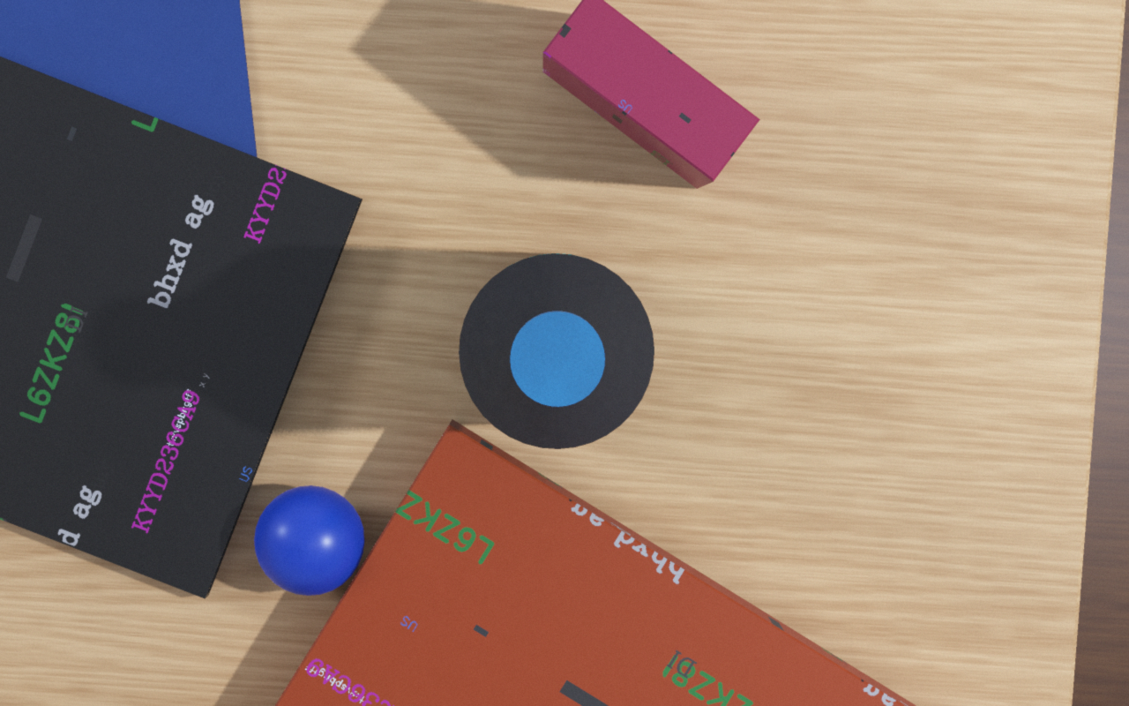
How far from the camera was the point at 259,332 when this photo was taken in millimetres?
888

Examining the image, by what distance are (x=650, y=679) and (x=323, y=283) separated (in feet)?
0.658

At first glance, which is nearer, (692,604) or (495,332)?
(495,332)

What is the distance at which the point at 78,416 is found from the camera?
0.888 m

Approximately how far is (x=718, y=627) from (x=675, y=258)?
0.482 feet

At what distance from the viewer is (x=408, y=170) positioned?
2.949 feet

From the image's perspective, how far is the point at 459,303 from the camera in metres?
0.901

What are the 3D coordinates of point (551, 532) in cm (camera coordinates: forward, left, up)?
(87.5, 0.5, -7.0)

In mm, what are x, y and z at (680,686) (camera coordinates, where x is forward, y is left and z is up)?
(878, -45, -129)

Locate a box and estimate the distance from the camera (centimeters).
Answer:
(646, 92), 80.9 centimeters

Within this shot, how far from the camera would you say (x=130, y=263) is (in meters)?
0.886

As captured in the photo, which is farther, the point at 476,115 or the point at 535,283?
the point at 476,115

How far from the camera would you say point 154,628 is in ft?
2.973

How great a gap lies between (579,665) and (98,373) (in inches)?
8.69

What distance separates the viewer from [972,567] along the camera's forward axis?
90.8 centimetres

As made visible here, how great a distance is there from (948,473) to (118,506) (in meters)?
0.330

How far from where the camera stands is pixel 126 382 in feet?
2.914
